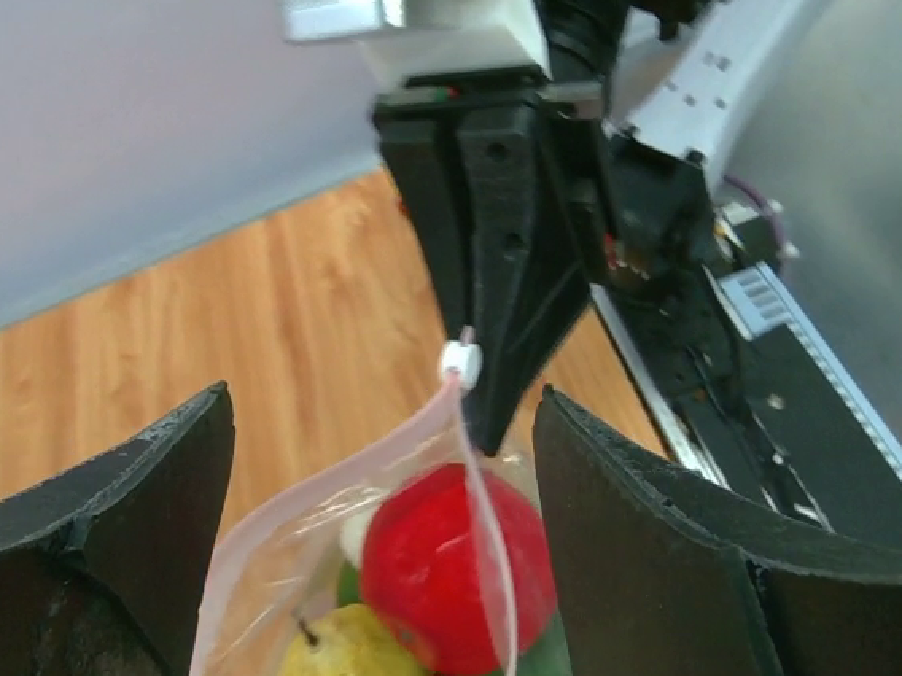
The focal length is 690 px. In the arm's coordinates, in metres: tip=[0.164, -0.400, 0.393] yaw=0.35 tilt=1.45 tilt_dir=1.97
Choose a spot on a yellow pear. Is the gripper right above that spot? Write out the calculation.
Yellow pear: pixel (349, 656)
Going straight down, the gripper lands at: (488, 521)
Error right in the picture ≈ -0.079 m
Error up in the picture ≈ -0.032 m
Picture right, in the arm's axes = (cos(yaw), sin(yaw)) = (cos(0.35), sin(0.35)) = (0.939, 0.343)
Picture up, in the arm's axes = (-sin(yaw), cos(yaw)) = (-0.343, 0.939)
Move = error right * picture right + error up * picture up = -0.079 * (0.939, 0.343) + (-0.032) * (-0.343, 0.939) = (-0.063, -0.057) m
Goal = tip + move = (0.164, -0.400) + (-0.063, -0.057) = (0.101, -0.457) m
Length of the move = sqrt((-0.063)^2 + (-0.057)^2) = 0.085 m
Lined up (within 0.02 m)? 0.085 >= 0.02, so no
